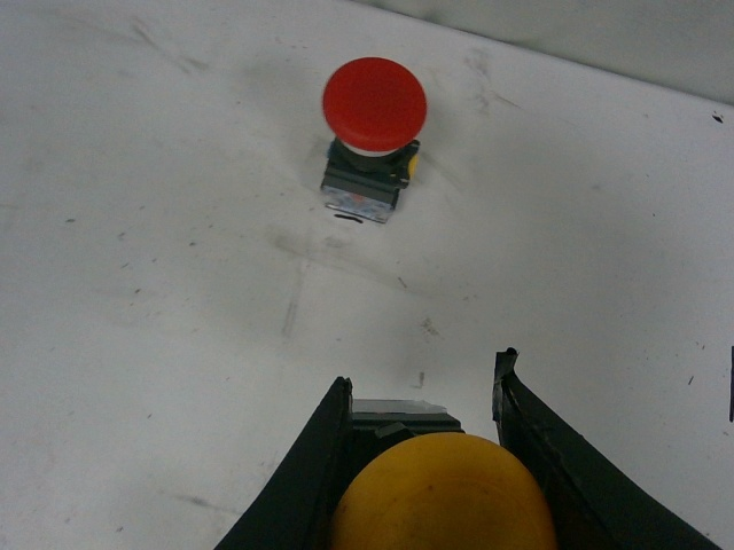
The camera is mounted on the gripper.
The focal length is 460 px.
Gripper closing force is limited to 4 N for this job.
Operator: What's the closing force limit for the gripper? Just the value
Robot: 4 N
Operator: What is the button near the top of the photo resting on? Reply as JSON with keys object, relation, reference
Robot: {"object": "button", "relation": "on", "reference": "white surface"}
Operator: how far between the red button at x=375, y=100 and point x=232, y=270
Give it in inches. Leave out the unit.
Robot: 4.2
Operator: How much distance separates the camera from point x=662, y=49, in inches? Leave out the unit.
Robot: 9.5
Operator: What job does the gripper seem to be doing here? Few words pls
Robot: picking up or placing push buttons
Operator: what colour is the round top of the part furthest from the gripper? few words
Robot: red
